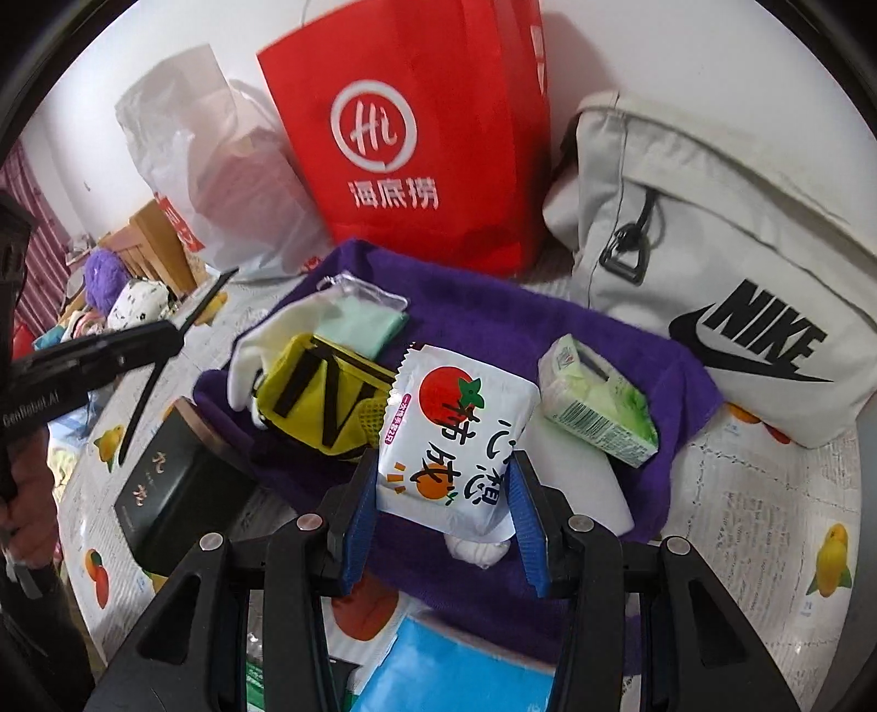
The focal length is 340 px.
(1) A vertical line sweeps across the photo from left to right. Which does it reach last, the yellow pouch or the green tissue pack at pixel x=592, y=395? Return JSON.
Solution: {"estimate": "the green tissue pack"}
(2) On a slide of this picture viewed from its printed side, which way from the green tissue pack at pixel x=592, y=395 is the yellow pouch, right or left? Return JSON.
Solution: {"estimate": "left"}
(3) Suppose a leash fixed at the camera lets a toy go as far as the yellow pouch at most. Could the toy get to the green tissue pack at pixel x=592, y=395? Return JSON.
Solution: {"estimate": "yes"}
